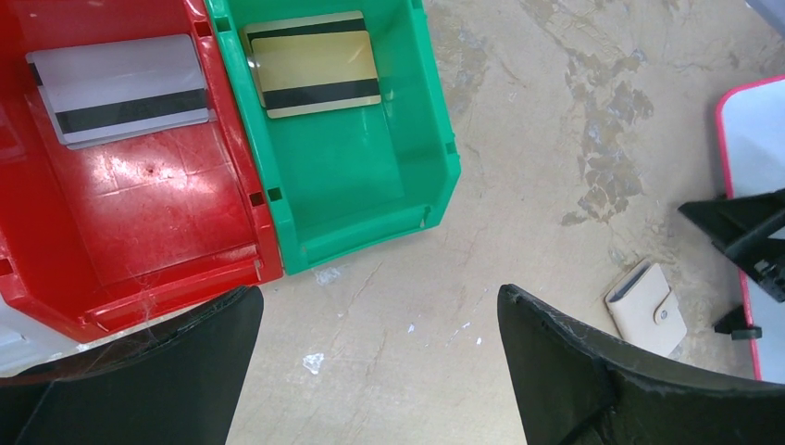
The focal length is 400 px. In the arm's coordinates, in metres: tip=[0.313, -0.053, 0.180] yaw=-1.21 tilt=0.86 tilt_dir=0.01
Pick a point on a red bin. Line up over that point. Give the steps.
Red bin: at (149, 205)
Where the gripper would land: (315, 256)
Offset right in the picture: about -0.102 m
Offset up in the picture: about 0.033 m
Picture right, in the arm's axes = (cos(yaw), sin(yaw)) = (cos(-1.21), sin(-1.21)) = (0.353, -0.936)
Picture up, in the arm's axes = (-sin(yaw), cos(yaw)) = (0.936, 0.353)
Move = offset right * picture right + offset up * picture up = -0.102 * (0.353, -0.936) + 0.033 * (0.936, 0.353) = (-0.005, 0.107) m
Target = tip + move = (0.313, -0.053) + (-0.005, 0.107) = (0.308, 0.054) m
Distance to move = sqrt((-0.005)^2 + 0.107^2) = 0.107 m
Lined up already (within 0.02 m)? 0.107 >= 0.02, so no
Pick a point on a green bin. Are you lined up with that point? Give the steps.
Green bin: at (370, 185)
Where the gripper would land: (315, 256)
Offset right in the picture: about 0.052 m
Offset up in the picture: about 0.050 m
Picture right, in the arm's axes = (cos(yaw), sin(yaw)) = (cos(-1.21), sin(-1.21)) = (0.353, -0.936)
Picture up, in the arm's axes = (-sin(yaw), cos(yaw)) = (0.936, 0.353)
Move = offset right * picture right + offset up * picture up = 0.052 * (0.353, -0.936) + 0.050 * (0.936, 0.353) = (0.065, -0.031) m
Target = tip + move = (0.313, -0.053) + (0.065, -0.031) = (0.378, -0.084) m
Distance to move = sqrt(0.065^2 + (-0.031)^2) = 0.072 m
Lined up (within 0.02 m)? 0.072 >= 0.02, so no
